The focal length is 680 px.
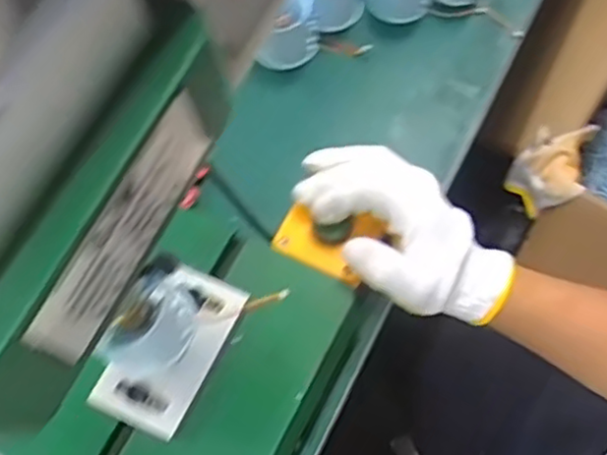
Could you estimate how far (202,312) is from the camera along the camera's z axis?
1.516 feet

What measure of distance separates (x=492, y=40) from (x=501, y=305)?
0.880 feet

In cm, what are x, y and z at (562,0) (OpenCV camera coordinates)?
(47.4, -42.0, 119.3)

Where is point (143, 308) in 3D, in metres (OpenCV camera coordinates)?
(-0.085, 0.044, 0.385)

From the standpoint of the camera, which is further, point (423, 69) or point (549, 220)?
point (549, 220)

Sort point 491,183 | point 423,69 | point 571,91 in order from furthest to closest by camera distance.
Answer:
point 571,91 → point 491,183 → point 423,69

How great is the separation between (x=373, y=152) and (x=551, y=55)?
3.355 ft

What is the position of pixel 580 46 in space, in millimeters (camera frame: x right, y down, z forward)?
(567, -373, 1325)

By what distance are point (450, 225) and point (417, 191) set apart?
3.5 centimetres

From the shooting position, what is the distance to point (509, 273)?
503mm

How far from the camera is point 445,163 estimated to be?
0.579 meters

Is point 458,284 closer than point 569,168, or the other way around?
point 458,284

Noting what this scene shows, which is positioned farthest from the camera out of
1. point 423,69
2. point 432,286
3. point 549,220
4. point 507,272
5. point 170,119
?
point 549,220

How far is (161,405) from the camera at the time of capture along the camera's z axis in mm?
441

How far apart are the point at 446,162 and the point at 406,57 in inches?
4.30

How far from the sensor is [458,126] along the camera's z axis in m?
0.584

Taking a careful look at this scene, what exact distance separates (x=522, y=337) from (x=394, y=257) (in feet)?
0.469

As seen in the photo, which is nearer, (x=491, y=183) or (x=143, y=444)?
(x=143, y=444)

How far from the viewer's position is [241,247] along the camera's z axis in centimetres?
49.0

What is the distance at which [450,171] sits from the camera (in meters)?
0.579

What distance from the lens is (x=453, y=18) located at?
637mm

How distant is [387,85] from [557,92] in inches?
40.17

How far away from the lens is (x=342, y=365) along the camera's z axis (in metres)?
0.512
